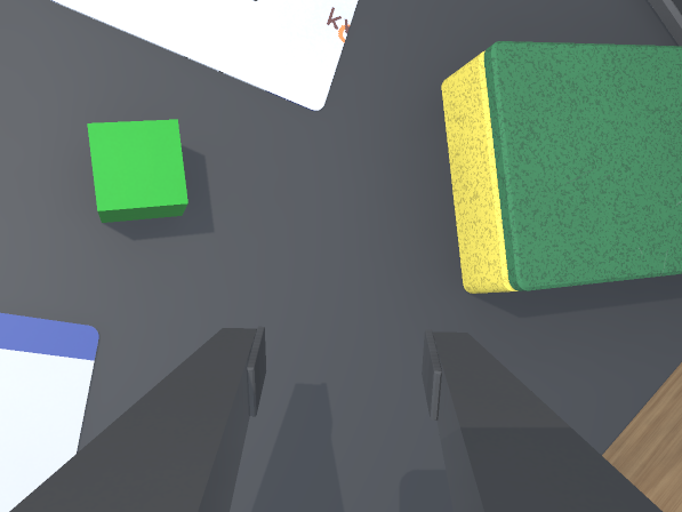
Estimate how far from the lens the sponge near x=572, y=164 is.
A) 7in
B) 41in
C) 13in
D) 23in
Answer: A
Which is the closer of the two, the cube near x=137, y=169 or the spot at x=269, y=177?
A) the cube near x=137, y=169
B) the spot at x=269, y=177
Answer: A
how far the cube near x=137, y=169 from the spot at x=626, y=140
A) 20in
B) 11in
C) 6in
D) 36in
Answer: C
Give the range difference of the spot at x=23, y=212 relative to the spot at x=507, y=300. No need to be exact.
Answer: -2in
